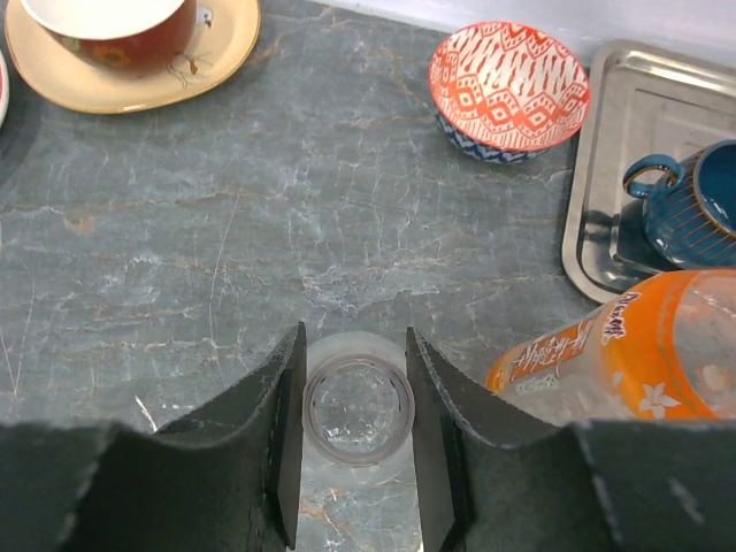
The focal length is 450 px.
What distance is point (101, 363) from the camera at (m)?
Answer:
0.292
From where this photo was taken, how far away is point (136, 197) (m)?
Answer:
0.334
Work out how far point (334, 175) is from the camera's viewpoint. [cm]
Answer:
34.9
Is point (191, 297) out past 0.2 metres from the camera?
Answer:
yes
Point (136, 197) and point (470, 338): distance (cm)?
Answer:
26.6
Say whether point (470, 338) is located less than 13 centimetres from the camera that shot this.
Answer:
no
